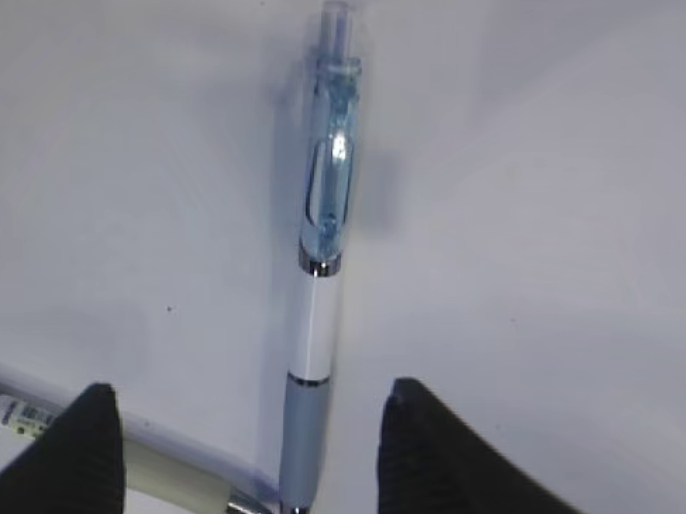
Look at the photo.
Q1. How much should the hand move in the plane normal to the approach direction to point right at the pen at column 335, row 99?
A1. right: 0.9 in, up: 1.5 in

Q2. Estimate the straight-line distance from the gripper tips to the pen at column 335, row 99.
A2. 3.2 in

